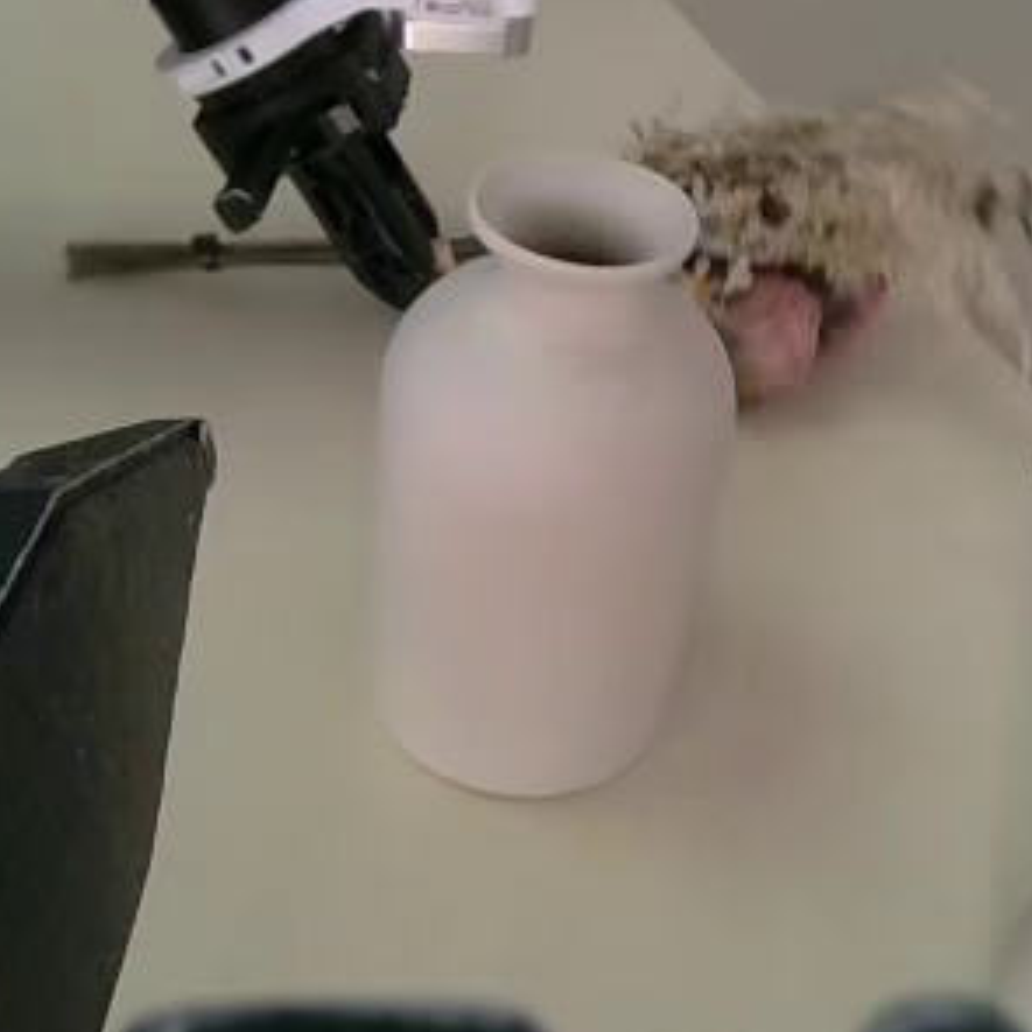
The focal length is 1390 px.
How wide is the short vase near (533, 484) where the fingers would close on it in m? 0.074
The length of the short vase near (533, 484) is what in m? 0.148
